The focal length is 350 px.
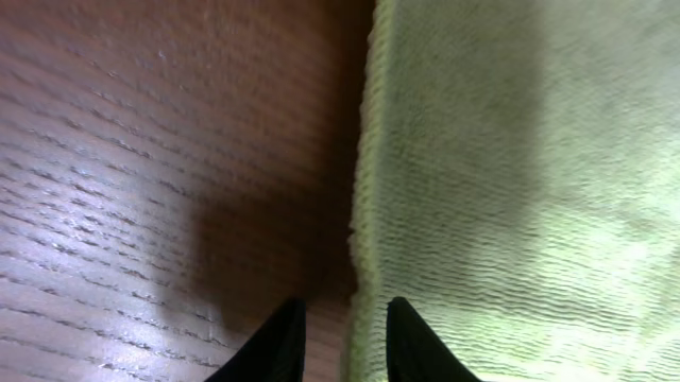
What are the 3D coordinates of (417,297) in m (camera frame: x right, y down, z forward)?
(0.023, 0.033, 0.106)

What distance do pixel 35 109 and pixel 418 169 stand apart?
0.092m

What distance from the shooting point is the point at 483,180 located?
0.345ft

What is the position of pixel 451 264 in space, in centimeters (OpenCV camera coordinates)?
(3.4, 2.3, 10.8)

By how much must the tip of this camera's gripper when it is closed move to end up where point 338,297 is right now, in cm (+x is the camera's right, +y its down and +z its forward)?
(0.0, -0.2, 0.9)

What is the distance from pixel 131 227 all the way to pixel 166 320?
0.027 metres

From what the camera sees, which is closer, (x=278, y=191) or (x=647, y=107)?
(x=278, y=191)

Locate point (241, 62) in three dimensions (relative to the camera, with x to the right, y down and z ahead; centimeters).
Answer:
(-2.4, -3.1, 8.3)

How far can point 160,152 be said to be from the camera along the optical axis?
0.082 metres

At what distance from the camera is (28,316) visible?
0.082 meters

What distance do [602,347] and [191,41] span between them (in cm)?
17.8

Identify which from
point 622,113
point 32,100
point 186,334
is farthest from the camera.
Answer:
point 622,113

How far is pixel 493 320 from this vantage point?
0.117 metres

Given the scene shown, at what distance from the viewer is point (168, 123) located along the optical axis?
8.1 centimetres

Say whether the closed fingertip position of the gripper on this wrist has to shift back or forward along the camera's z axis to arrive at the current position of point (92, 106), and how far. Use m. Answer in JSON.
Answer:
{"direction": "back", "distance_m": 0.019}

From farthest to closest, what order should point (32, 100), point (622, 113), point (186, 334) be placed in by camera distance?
point (622, 113) → point (186, 334) → point (32, 100)

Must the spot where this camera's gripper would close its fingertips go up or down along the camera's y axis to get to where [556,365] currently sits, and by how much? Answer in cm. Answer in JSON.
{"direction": "down", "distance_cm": 3.3}

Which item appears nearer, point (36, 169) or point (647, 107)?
point (36, 169)

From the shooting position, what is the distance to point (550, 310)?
0.405ft

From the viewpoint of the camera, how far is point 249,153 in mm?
88

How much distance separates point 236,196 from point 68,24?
0.051 meters

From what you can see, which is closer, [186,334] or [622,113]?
[186,334]

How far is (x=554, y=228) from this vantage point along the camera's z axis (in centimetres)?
11.7

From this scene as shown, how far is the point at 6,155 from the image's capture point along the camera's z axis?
0.074 meters

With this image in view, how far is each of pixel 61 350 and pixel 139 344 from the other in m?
0.018

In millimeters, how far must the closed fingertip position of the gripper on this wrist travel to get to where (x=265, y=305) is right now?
21

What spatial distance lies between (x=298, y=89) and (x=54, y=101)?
54 mm
